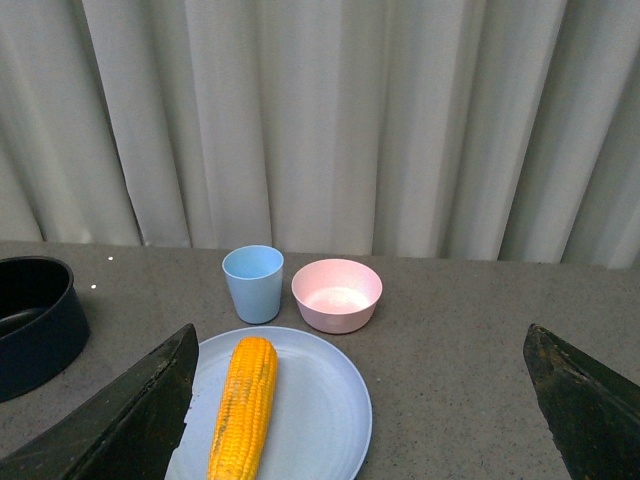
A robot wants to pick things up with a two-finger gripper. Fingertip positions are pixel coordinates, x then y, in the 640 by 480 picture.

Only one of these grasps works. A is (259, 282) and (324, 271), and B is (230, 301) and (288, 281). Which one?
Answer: B

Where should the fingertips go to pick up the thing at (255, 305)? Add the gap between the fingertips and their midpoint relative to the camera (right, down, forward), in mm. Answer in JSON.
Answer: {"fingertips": [[220, 297], [290, 286]], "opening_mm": 89, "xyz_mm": [-82, 60, 508]}

